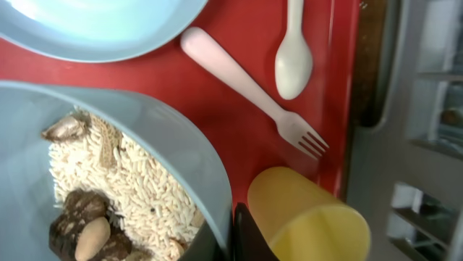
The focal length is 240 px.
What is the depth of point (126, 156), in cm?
10.8
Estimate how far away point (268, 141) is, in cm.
21.6
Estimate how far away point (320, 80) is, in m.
0.210
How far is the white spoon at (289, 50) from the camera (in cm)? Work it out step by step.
Physical size ≈ 2.6 cm
Edge pixels: (278, 50), (309, 50)
Size in the image = 309 - 278 = 31 px
Depth = focal length · physical size / size in the image = 240 · 2.6 / 31 = 20.1 cm
